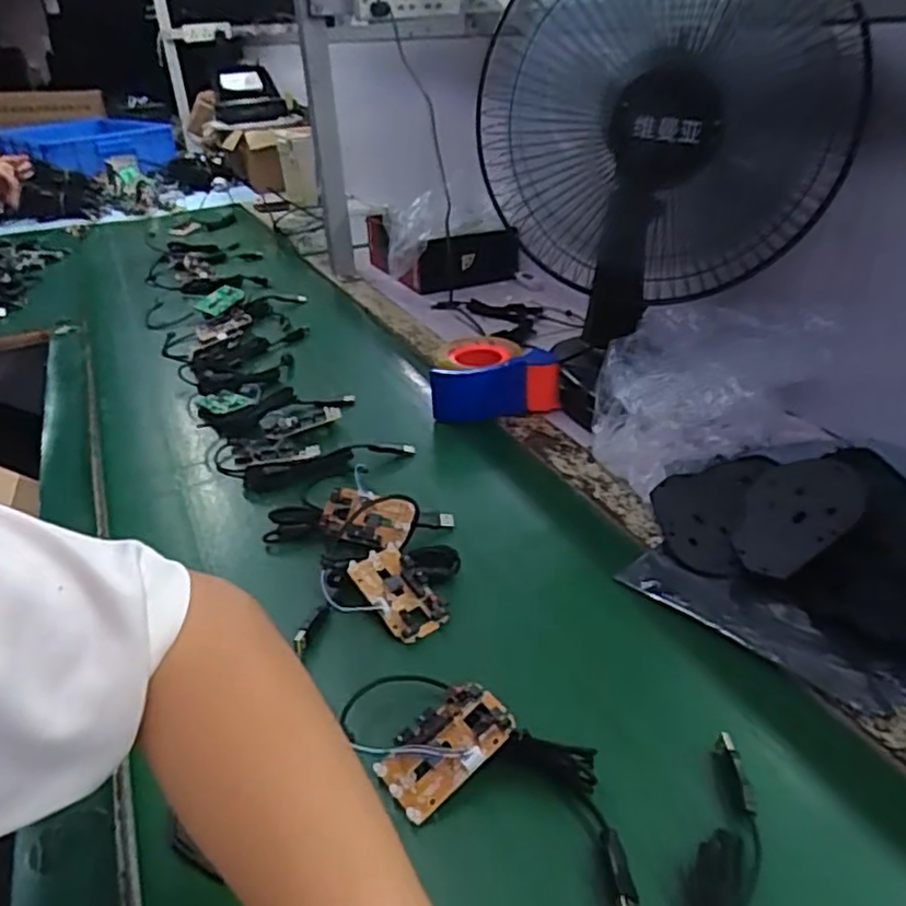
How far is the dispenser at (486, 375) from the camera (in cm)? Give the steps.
Edge pixels: (429, 384), (559, 371)
Actual size ≈ 15.3 cm
Size in the image = √((559 − 429)² + (384 − 371)²) = 131 px
Focal length ≈ 720 px
Depth = focal length × actual size ÷ size in the image = 720 × 15.3 ÷ 131 = 84.1 cm
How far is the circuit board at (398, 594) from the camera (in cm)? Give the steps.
Edge pixels: (369, 554), (429, 636)
Actual size ≈ 7.6 cm
Size in the image = √((429 − 369)² + (636 − 554)²) = 102 px
Depth = focal length × actual size ÷ size in the image = 720 × 7.6 ÷ 102 = 53.6 cm
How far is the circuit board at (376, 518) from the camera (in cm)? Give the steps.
Edge pixels: (322, 512), (417, 526)
Actual size ≈ 8.1 cm
Size in the image = √((417 − 322)² + (526 − 512)²) = 96 px
Depth = focal length × actual size ÷ size in the image = 720 × 8.1 ÷ 96 = 60.8 cm
